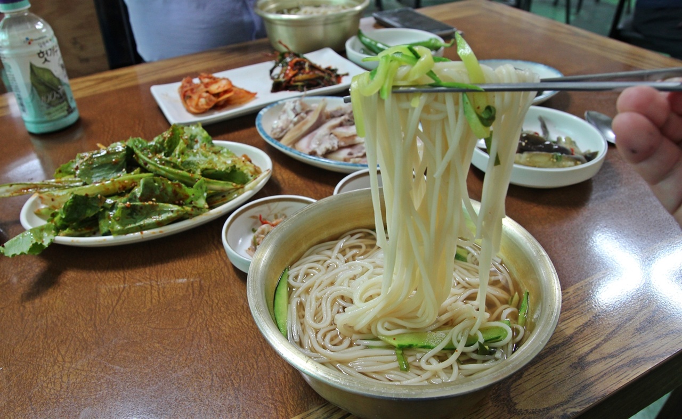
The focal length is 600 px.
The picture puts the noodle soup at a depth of 41.2 centimeters.
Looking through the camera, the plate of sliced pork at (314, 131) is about 67.9 centimeters away.
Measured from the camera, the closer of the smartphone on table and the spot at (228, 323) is the spot at (228, 323).
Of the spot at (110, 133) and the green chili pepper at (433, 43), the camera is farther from the green chili pepper at (433, 43).
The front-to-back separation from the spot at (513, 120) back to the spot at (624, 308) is 9.3 centimeters.
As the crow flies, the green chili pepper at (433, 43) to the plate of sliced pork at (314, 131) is 25.4 centimeters.
